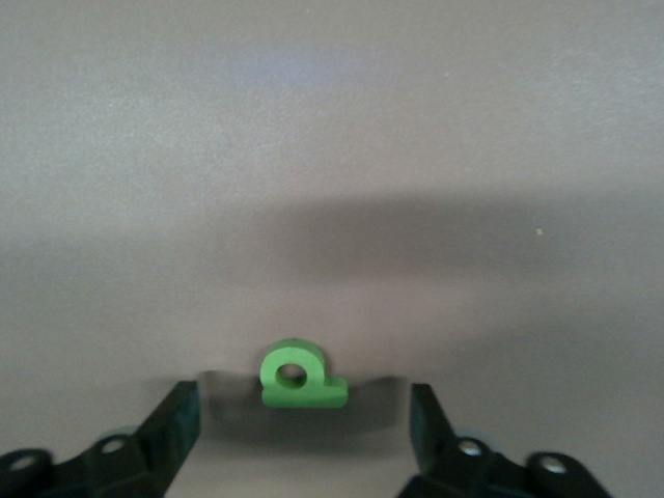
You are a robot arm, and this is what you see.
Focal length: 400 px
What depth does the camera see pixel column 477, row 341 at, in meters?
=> The camera is 0.155 meters from pixel column 477, row 341.
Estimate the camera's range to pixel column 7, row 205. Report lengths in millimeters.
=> Close to 148 millimeters.
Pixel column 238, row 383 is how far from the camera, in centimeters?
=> The camera is 15.9 centimeters from pixel column 238, row 383.
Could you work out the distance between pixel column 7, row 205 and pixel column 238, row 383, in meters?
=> That's roughly 0.109 meters.
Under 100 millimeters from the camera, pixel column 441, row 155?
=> No
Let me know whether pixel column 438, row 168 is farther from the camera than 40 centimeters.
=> No
